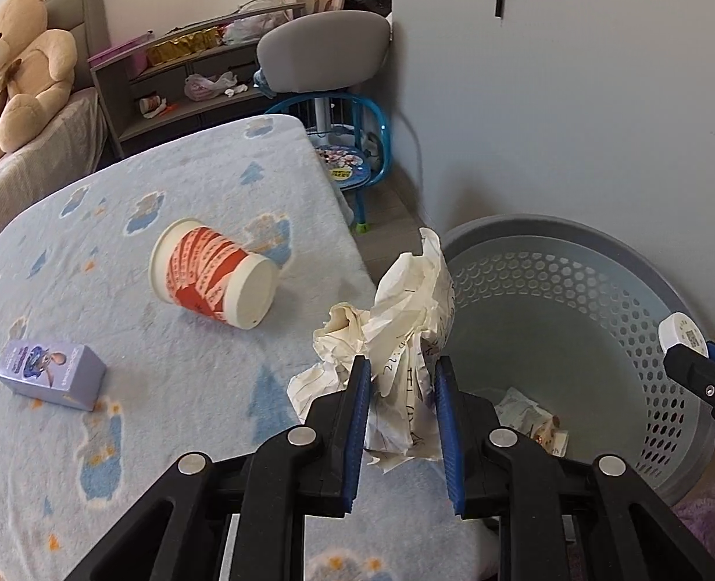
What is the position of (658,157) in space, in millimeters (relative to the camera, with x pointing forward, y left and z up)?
(257, -312, 142)

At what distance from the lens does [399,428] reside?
0.116 meters

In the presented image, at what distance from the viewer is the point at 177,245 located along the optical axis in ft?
0.757

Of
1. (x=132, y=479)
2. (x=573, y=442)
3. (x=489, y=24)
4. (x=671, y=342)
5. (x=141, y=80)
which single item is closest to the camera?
(x=671, y=342)

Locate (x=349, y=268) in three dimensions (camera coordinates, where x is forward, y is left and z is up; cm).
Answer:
(29.2, 0.7, 1.8)

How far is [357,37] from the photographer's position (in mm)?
757

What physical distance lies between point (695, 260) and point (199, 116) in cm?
145.1

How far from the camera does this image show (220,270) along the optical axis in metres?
0.225

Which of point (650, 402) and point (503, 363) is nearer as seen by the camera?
point (650, 402)

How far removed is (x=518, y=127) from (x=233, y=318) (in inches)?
19.71

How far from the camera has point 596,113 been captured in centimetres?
32.1

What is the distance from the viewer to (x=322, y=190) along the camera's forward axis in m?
0.372

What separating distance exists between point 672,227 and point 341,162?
82.4cm

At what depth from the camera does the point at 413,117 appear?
2.835 feet

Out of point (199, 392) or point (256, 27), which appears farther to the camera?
point (256, 27)

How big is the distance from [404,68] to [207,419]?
36.57 inches

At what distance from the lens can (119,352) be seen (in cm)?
25.2

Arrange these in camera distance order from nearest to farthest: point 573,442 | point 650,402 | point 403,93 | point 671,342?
1. point 671,342
2. point 650,402
3. point 573,442
4. point 403,93

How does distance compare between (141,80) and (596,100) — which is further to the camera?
(141,80)

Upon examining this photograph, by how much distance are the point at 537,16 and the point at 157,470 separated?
641 mm

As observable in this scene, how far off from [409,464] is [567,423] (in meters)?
0.307

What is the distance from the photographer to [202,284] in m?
0.225

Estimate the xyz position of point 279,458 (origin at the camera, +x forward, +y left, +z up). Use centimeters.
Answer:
(7.1, 1.8, -3.7)
